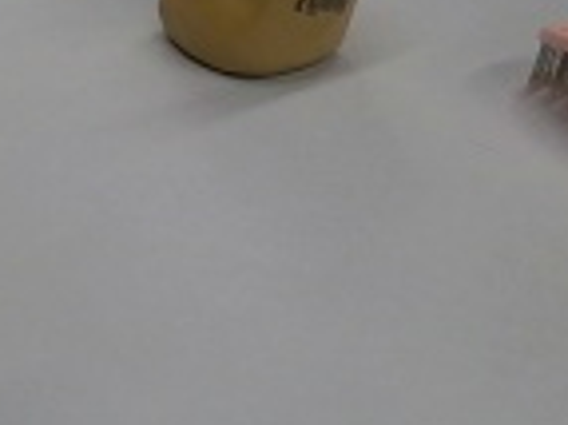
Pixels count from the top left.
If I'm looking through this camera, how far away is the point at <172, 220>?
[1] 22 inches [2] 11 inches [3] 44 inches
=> [2]
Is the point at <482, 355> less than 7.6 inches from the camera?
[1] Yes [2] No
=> [2]
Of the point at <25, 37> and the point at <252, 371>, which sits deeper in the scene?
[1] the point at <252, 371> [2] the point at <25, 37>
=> [2]
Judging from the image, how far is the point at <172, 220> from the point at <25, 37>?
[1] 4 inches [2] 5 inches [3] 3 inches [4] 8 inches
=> [2]
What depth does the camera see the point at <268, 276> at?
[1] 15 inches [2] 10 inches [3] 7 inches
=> [2]
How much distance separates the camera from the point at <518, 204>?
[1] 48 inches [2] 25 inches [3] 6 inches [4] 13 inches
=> [4]
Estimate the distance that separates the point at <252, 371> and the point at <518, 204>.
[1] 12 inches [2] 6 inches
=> [2]
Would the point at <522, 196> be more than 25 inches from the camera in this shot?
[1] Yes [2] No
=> [2]
